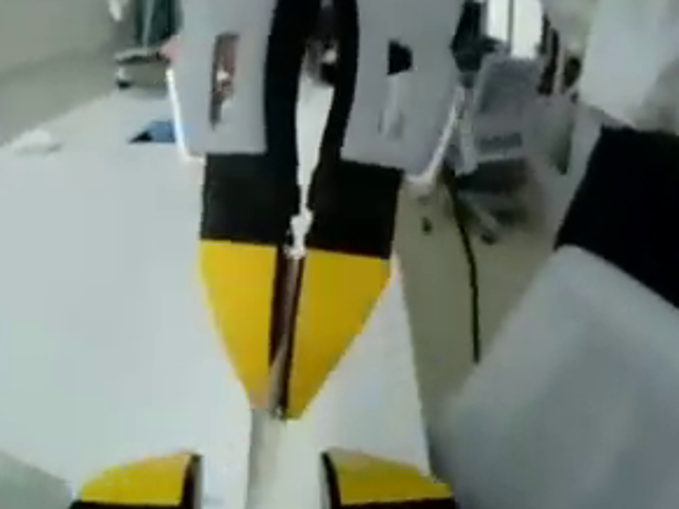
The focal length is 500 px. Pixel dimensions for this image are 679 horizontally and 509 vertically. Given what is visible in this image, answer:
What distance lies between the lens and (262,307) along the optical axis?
12.4cm

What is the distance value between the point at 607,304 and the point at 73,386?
373 millimetres

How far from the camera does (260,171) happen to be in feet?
0.402

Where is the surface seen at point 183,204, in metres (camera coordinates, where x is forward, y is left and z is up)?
(0.674, 0.219, 0.071)

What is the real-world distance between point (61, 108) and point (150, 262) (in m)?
0.932

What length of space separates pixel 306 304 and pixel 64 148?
0.999 meters

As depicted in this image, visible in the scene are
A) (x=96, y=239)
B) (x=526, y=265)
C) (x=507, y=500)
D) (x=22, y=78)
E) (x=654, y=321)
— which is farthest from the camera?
(x=526, y=265)

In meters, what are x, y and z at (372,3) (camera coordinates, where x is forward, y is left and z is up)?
(0.119, -0.011, 0.066)

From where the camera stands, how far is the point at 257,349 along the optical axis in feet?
0.412

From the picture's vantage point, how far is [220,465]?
0.293m

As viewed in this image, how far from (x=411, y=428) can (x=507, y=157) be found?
2.186 metres

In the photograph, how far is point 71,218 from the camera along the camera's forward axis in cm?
60.9

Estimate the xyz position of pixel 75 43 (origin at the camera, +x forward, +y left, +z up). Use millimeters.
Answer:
(1177, 730, 610)

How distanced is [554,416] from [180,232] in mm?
481

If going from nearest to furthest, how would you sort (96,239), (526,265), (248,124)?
(248,124) → (96,239) → (526,265)

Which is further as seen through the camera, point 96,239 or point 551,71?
point 551,71

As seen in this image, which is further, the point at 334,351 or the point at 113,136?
the point at 113,136

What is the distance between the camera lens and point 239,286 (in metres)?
0.124

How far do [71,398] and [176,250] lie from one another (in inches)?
9.98

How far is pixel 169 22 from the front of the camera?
6.093 ft

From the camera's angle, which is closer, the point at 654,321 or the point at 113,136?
the point at 654,321

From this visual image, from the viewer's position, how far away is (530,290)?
0.997ft

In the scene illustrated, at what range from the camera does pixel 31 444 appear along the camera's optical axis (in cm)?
27.5
